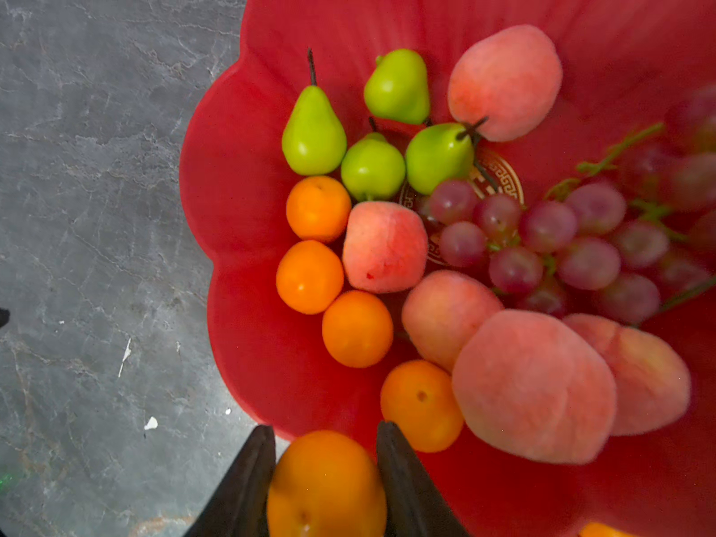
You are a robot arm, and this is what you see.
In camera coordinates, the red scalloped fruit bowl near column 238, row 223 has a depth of 14.0 cm.
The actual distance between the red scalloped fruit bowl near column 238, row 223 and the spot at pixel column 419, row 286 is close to 8.9 cm.
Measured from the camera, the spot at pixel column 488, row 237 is 13.0 cm away.
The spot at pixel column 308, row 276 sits 13.0 cm from the camera.
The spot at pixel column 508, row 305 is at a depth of 13.3 cm.
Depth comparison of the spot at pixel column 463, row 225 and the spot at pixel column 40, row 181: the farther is the spot at pixel column 40, row 181.
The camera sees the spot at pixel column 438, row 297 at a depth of 12.7 cm.
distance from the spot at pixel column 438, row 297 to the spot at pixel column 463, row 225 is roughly 2.9 cm
